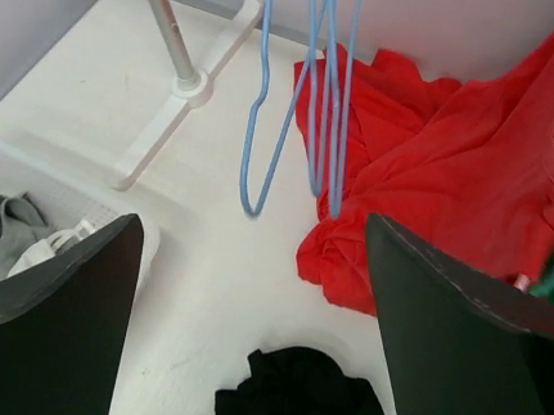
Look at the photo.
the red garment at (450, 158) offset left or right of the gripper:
Right: 8 inches
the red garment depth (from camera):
21 inches
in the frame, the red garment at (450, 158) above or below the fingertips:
Above
